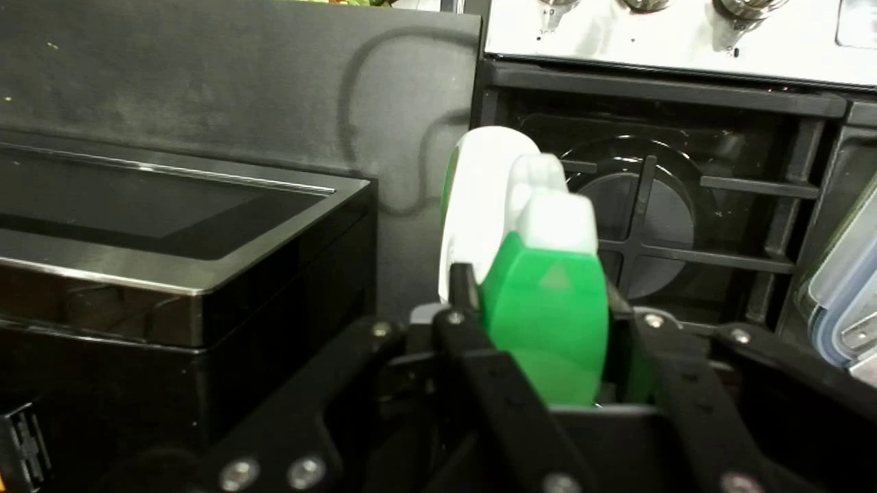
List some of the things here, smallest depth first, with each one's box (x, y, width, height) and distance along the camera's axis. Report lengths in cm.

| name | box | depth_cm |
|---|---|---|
| black kitchen appliance | [0, 132, 377, 359] | 22.2 |
| clear plastic container | [795, 177, 82, 189] | 33.0 |
| black gas stove | [473, 59, 404, 270] | 44.7 |

